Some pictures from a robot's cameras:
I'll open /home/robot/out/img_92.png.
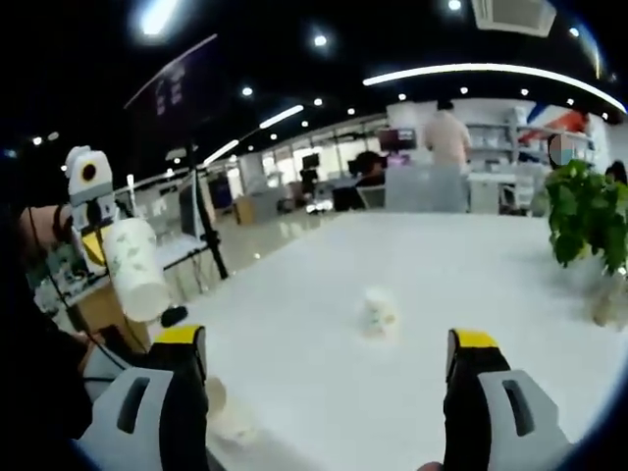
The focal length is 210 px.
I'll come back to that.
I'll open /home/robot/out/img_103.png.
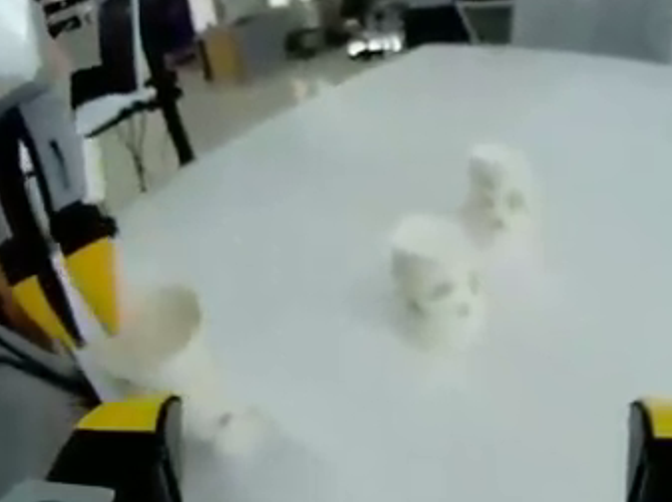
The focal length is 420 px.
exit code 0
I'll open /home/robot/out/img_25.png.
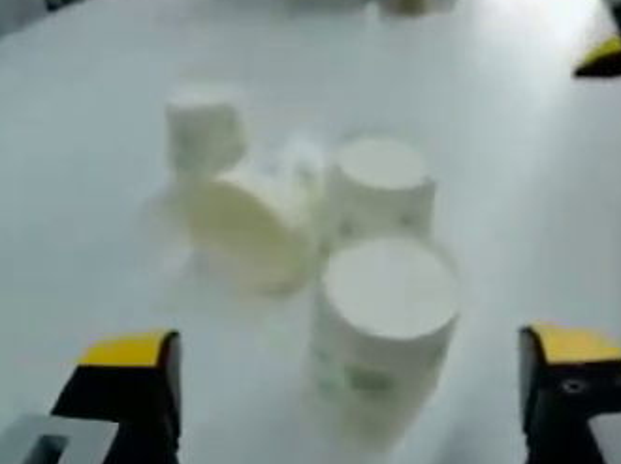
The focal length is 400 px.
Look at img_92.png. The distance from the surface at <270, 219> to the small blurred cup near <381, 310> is 543.5 cm.
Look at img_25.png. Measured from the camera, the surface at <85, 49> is 53.3 cm away.
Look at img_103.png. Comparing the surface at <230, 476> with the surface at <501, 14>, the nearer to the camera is the surface at <230, 476>.
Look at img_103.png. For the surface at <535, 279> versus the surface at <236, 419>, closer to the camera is the surface at <236, 419>.
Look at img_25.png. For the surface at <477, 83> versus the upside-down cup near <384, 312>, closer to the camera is the upside-down cup near <384, 312>.
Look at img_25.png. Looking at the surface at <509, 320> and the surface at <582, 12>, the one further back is the surface at <582, 12>.
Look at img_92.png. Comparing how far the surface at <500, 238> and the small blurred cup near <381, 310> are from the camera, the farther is the surface at <500, 238>.
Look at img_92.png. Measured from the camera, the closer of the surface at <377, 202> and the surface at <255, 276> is the surface at <255, 276>.
